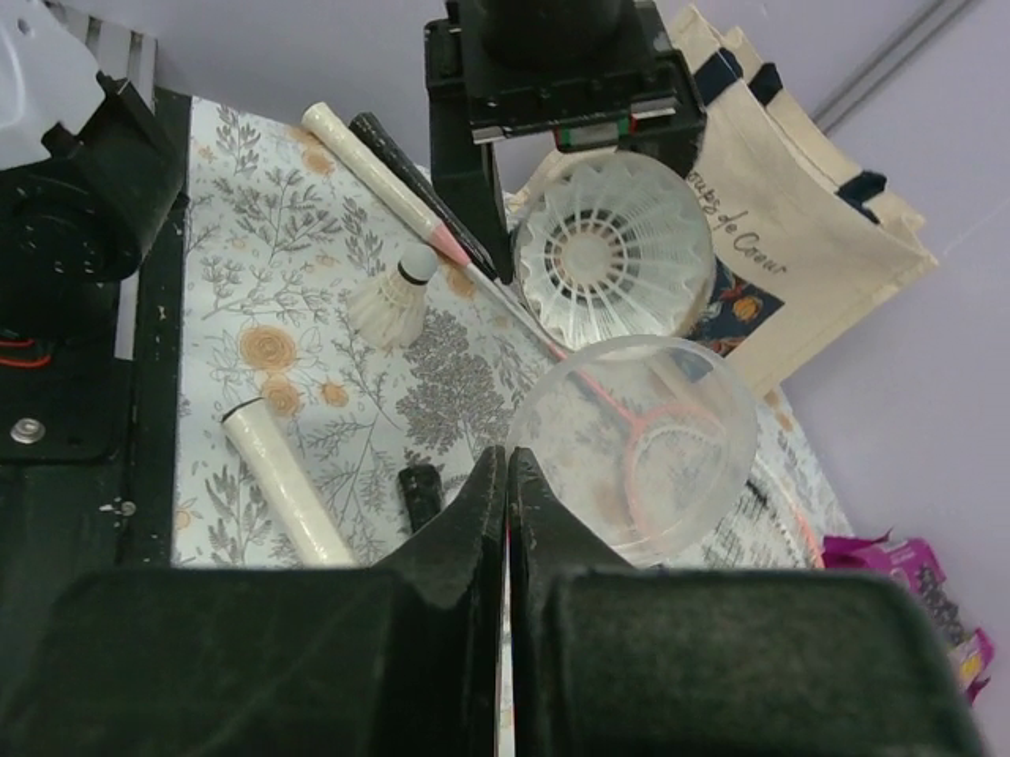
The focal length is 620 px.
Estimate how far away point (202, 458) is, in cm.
37.2
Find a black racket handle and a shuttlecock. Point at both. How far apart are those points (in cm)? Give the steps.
Black racket handle: pixel (366, 126), depth ≈ 59.1 cm
Shuttlecock: pixel (387, 306), depth ≈ 47.2 cm
Difference in the image plane ≈ 19.4 cm
Depth difference = 59.1 − 47.2 = 11.9 cm
Straight-line distance = √(difference in the image plane² + depth difference²) = √(19.4² + 11.9²) = 22.8 cm
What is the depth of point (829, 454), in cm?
75.9
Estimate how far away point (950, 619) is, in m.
0.592
